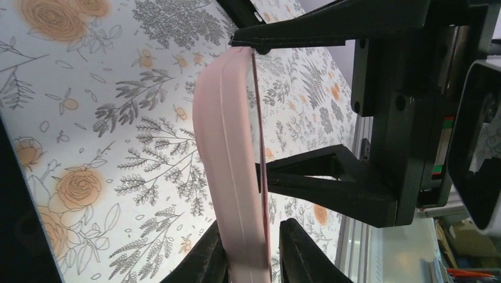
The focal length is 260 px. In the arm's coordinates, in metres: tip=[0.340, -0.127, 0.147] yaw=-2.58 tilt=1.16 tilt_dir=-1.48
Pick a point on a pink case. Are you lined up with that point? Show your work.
Pink case: at (221, 128)
Going straight down, the gripper lands at: (115, 258)
Offset right in the image: about -0.040 m, ignoring height (the point only appears right of the landing spot because of the viewpoint)
Offset up in the image: about 0.016 m
Image right, in the arm's axes = (cos(yaw), sin(yaw)) = (cos(-2.58), sin(-2.58)) = (-0.846, -0.533)
Image up, in the arm's axes = (-sin(yaw), cos(yaw)) = (0.533, -0.846)
Move = offset right * image right + offset up * image up = -0.040 * (-0.846, -0.533) + 0.016 * (0.533, -0.846) = (0.042, 0.008) m
Target = tip + move = (0.340, -0.127) + (0.042, 0.008) = (0.382, -0.119) m
Length of the move = sqrt(0.042^2 + 0.008^2) = 0.043 m
Lined up (within 0.02 m)? 0.043 >= 0.02, so no
